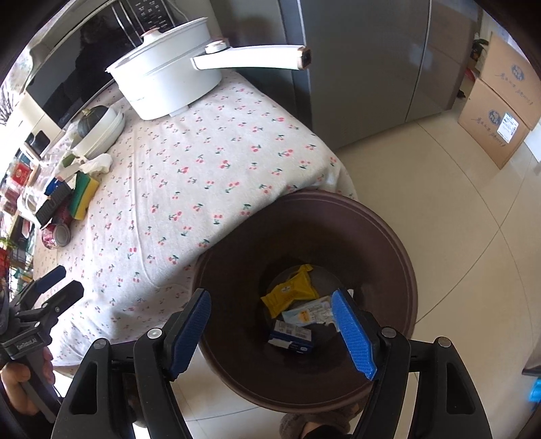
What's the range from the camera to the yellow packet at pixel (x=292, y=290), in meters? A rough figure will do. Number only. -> 0.42
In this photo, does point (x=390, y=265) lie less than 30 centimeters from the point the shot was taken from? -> yep
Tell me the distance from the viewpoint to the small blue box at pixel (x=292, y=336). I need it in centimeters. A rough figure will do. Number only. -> 38
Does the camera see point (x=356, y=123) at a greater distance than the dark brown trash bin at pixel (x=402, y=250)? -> yep
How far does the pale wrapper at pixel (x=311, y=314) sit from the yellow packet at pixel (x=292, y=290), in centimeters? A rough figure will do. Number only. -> 7
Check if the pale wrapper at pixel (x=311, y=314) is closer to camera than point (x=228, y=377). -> nope
